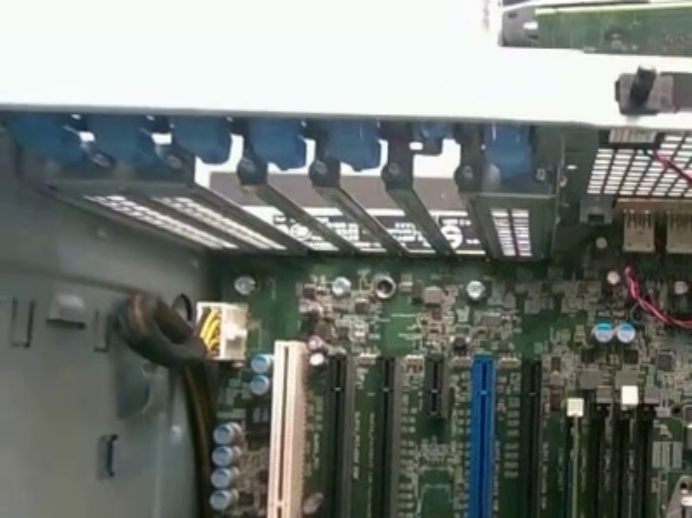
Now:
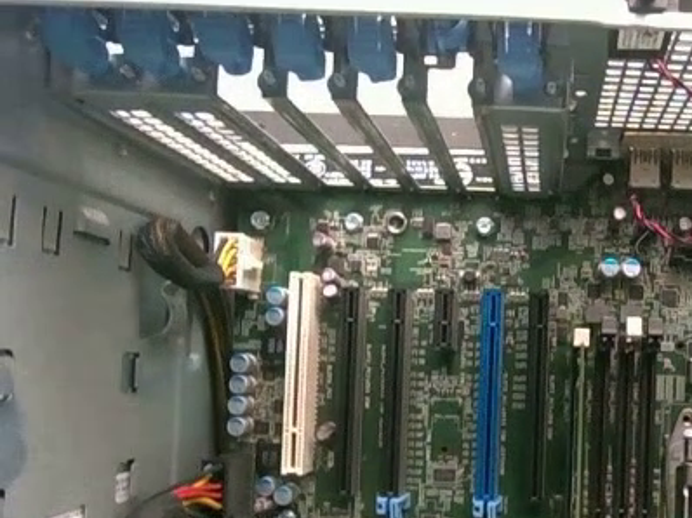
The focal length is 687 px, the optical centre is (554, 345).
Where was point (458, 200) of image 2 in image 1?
[448, 263]
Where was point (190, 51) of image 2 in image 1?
[166, 138]
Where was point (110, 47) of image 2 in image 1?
[82, 136]
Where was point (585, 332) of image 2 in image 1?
[578, 402]
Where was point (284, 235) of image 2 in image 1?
[269, 300]
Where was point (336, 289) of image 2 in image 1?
[323, 357]
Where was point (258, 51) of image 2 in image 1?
[236, 138]
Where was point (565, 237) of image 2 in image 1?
[558, 300]
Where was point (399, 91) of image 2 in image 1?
[383, 177]
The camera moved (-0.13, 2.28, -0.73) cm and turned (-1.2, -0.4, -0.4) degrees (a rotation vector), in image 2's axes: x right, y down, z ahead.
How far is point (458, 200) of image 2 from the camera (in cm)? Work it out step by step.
Match in image 1: (448, 263)
Lens distortion: small
With the camera's turn undone = (448, 263) rotated by (1.2, 0.4, 0.4) degrees = (453, 248)
Parallax in y = 248 - 200 = 48 px
Pixels from centre = 248 - 345 = -97 px
Depth = (focal length × move down - pixels from centre × move ahead) / parallax = (687 × 2.28 - (-97) × (-0.73)) / 48 = (1566.36 - 70.81) / 48 = 1495.55 / 48 = 31.2 cm
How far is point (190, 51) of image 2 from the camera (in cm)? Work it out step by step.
Match in image 1: (166, 138)
Lens distortion: small
With the camera's turn undone = (166, 138) rotated by (1.2, 0.4, 0.4) degrees = (171, 120)
Parallax in y = 120 - 51 = 69 px
Pixels from centre = 120 - 345 = -225 px
Depth = (focal length × move down - pixels from centre × move ahead) / parallax = (687 × 2.28 - (-225) × (-0.73)) / 69 = (1566.36 - 164.25) / 69 = 1402.11 / 69 = 20.3 cm
